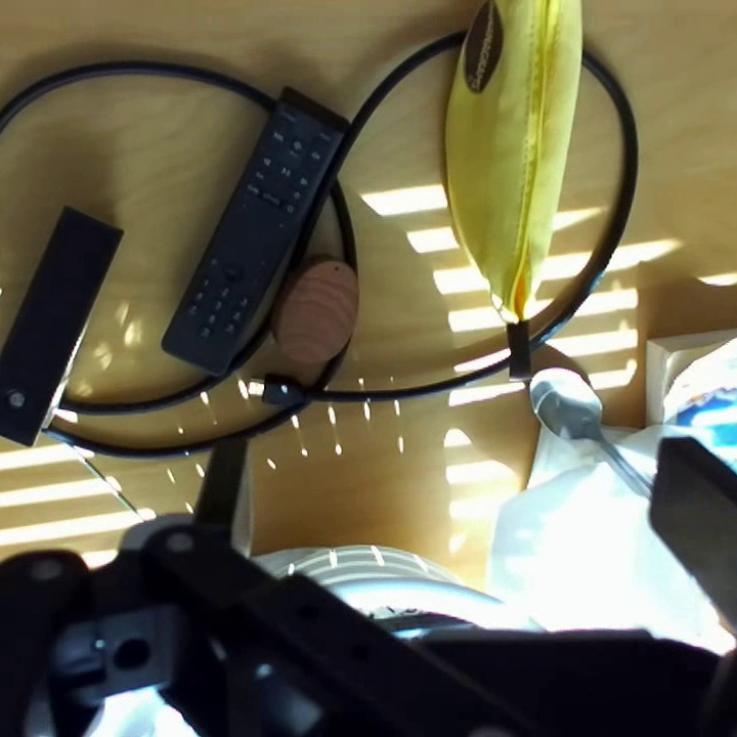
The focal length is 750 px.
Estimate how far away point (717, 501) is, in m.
0.134
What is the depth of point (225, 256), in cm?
47.7
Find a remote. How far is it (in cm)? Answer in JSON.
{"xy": [259, 229], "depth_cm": 47.3}
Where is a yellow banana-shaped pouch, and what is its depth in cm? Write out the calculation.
Position in the image: (515, 143)
Opposite edges: (443, 174), (560, 192)
Size in pixels = sqrt((560 - 443)^2 + (192 - 174)^2) = 118 px
Actual size: about 7.6 cm
Distance from the camera = focal length * actual size / size in pixels = 750 * 7.6 / 118 = 48.3 cm
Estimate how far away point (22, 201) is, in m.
0.480
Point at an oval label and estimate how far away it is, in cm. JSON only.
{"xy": [483, 46], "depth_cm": 45.1}
